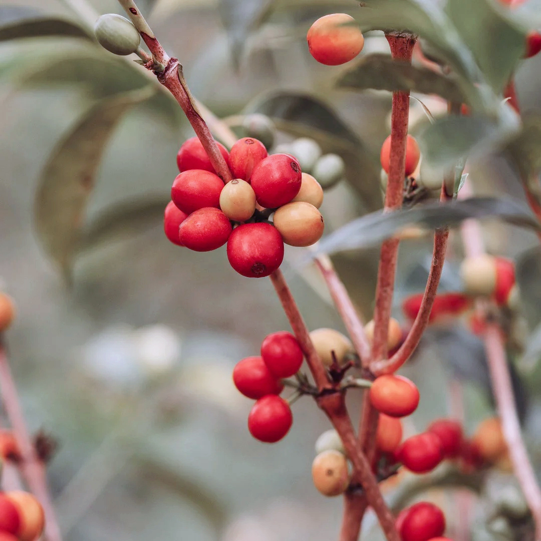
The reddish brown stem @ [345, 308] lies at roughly 25.9 centimeters from the camera.
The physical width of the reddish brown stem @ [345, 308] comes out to 0.4 centimeters.
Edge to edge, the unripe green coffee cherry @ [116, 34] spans 1.0 centimeters.
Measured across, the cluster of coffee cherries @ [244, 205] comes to 3.5 centimeters.
